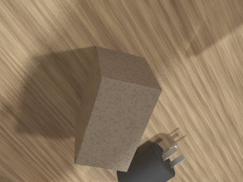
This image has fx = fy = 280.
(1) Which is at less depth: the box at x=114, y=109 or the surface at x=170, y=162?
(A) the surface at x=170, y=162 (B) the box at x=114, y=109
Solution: (B)
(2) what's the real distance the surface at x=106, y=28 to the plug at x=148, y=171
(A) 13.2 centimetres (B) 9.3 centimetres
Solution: (A)
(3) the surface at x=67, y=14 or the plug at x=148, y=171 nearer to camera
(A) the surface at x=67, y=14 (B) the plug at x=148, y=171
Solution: (A)
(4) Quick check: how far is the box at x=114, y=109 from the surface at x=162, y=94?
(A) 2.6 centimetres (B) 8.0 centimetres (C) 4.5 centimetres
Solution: (B)
